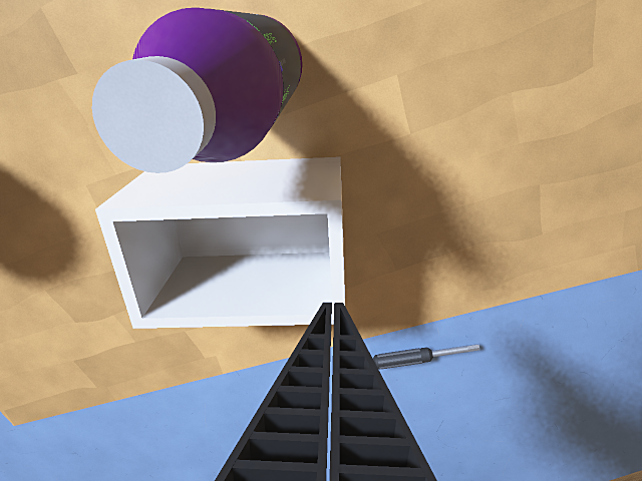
closer to viewer the bin at <229, 251> vs the bottle at <176, 102>	bottle
farther from lens, point <590, 455> or the screwdriver at <416, 356>	point <590, 455>
camera-to-point <514, 393> distance (centimetres)	39.8
distance between the screwdriver at <416, 356> and the bottle at <176, 102> (centimetres)	31.3
point <606, 115> depth estimate (centimetres)	28.2
line length point <294, 126> to the bin at <229, 251> (centimetres)	11.1
range point <158, 195> to point <158, 264> (centimetres)	6.5
point <401, 111> to point <590, 455> straight line (centimetres)	40.3
